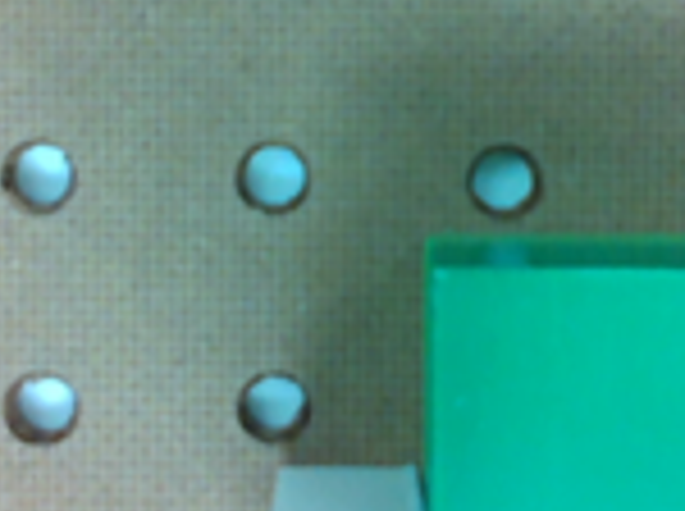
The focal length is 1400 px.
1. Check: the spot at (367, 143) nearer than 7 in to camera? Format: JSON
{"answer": true}
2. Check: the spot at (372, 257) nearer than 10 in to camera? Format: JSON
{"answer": true}
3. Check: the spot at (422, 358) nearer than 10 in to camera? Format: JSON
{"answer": true}
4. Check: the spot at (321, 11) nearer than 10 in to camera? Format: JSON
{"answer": true}
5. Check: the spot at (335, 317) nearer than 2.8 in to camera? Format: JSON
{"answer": false}
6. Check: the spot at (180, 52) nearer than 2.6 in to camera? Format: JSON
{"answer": false}
